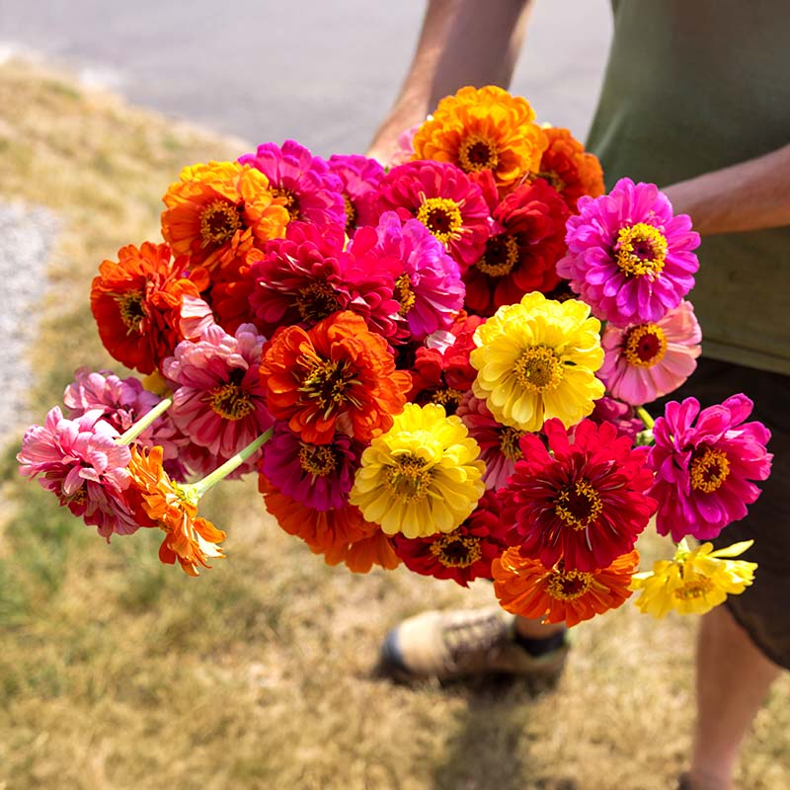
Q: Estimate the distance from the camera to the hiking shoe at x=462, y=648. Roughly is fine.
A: 66 inches
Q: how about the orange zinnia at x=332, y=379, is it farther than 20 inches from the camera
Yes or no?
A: Yes
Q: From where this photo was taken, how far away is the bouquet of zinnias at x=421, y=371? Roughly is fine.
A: 33 inches
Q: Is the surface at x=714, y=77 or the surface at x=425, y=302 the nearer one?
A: The surface at x=425, y=302
